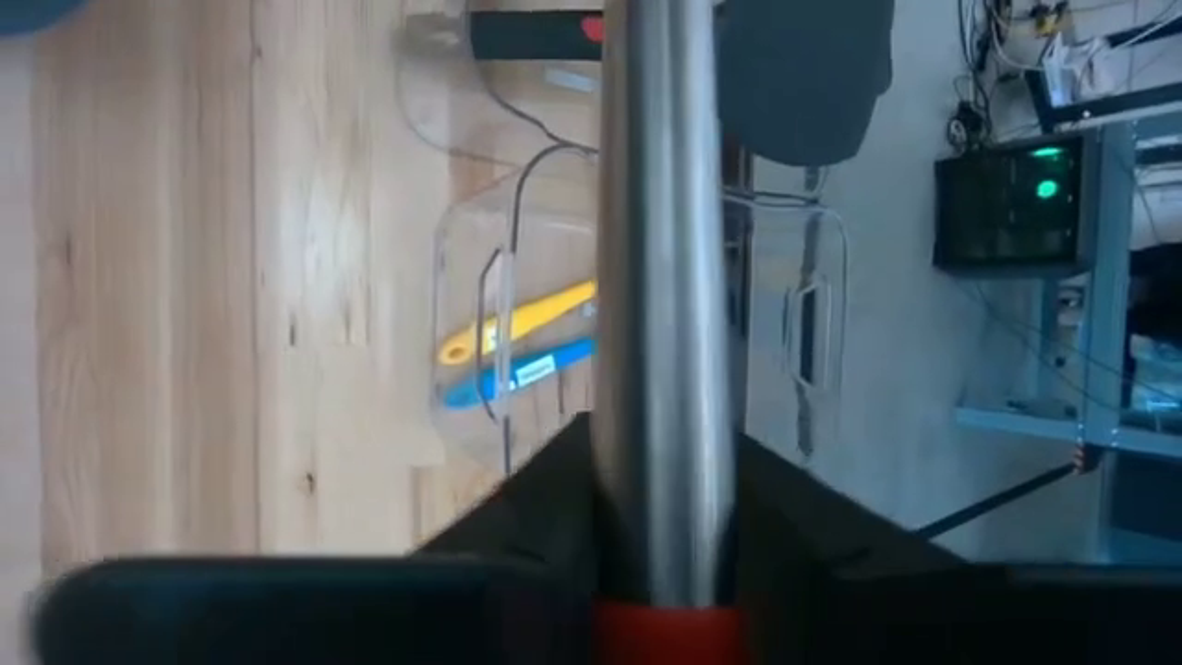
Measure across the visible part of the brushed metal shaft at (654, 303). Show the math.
Real size ≈ 1.6 cm
Edges: (599, 306), (724, 300)
Apparent size = sqrt((724 - 599)^2 + (306 - 300)^2) = 125 px
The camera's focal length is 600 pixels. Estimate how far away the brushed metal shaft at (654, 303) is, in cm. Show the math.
Depth = focal length * real size / apparent size = 600 * 1.6 / 125 = 7.7 cm
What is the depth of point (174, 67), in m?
0.261
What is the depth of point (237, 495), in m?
0.286
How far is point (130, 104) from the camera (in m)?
0.252
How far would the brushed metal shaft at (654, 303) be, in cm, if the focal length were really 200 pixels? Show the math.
Depth = focal length * real size / apparent size = 200 * 1.6 / 125 = 2.6 cm
